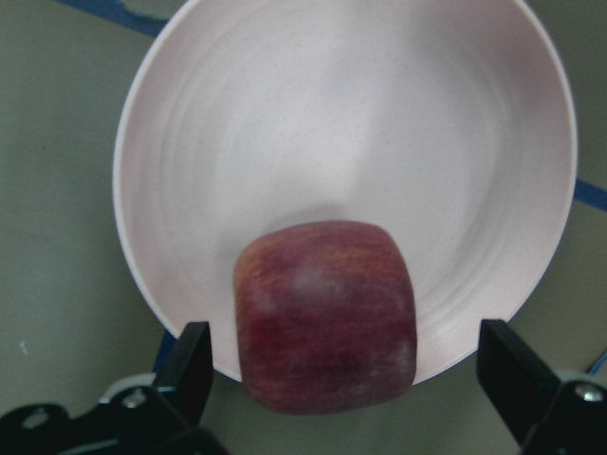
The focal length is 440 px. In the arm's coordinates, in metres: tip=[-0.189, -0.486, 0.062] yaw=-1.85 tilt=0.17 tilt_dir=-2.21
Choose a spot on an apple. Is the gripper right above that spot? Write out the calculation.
Apple: pixel (323, 291)
Going straight down, the gripper lands at: (343, 333)
Offset right in the image ≈ -0.007 m
Offset up in the image ≈ 0.019 m
Image right, in the arm's axes = (cos(yaw), sin(yaw)) = (cos(-1.85), sin(-1.85)) = (-0.276, -0.961)
Image up, in the arm's axes = (-sin(yaw), cos(yaw)) = (0.961, -0.276)
Move = offset right × image right + offset up × image up = -0.007 × (-0.276, -0.961) + 0.019 × (0.961, -0.276) = (0.020, 0.001) m
New position = tip + move = (-0.189, -0.486) + (0.020, 0.001) = (-0.169, -0.485) m
Distance to move = √(0.020² + 0.001²) = 0.02002 m
Lined up (within 0.02 m)? 0.02002 ≥ 0.02, so no
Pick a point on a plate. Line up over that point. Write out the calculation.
Plate: pixel (413, 118)
Going straight down, the gripper lands at: (343, 333)
Offset right in the image ≈ 0.046 m
Offset up in the image ≈ 0.073 m
Image right, in the arm's axes = (cos(yaw), sin(yaw)) = (cos(-1.85), sin(-1.85)) = (-0.276, -0.961)
Image up, in the arm's axes = (-sin(yaw), cos(yaw)) = (0.961, -0.276)
Move = offset right × image right + offset up × image up = 0.046 × (-0.276, -0.961) + 0.073 × (0.961, -0.276) = (0.057, -0.064) m
New position = tip + move = (-0.189, -0.486) + (0.057, -0.064) = (-0.132, -0.550) m
Distance to move = √(0.057² + (-0.064)²) = 0.086 m
Already lined up (within 0.02 m)? 0.086 ≥ 0.02, so no
